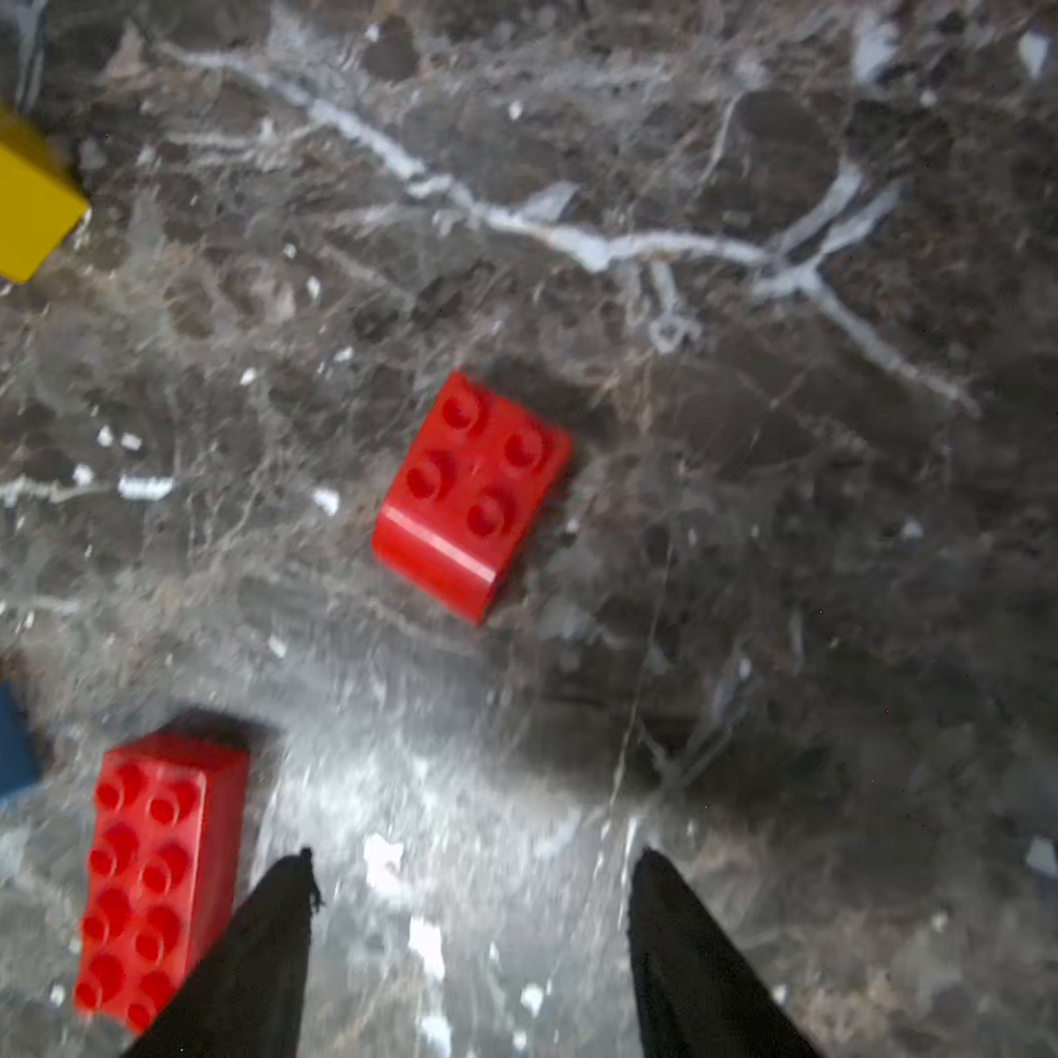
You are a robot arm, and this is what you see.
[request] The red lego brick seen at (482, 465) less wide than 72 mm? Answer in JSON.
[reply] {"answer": true}
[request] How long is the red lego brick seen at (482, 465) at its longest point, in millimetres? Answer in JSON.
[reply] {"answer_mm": 46}
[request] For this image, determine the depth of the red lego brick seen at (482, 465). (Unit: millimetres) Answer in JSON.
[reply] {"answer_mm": 132}
